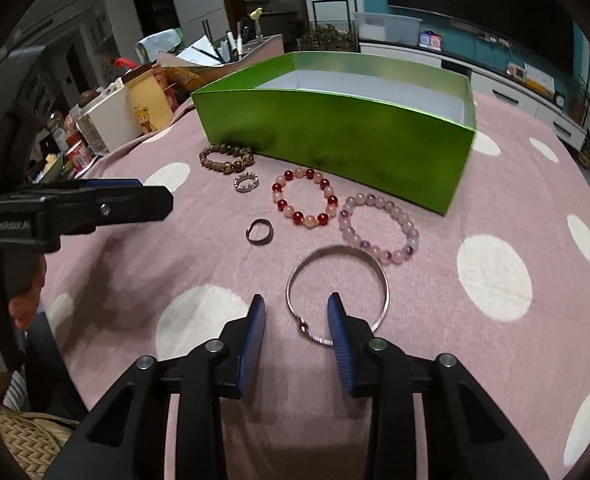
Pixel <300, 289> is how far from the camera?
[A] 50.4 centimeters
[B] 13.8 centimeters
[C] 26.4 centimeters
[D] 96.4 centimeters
[B]
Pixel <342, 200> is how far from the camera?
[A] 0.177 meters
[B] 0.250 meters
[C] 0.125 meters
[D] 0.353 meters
[A]
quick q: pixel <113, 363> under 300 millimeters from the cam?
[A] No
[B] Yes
[B]
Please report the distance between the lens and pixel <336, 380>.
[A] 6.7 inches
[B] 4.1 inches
[B]
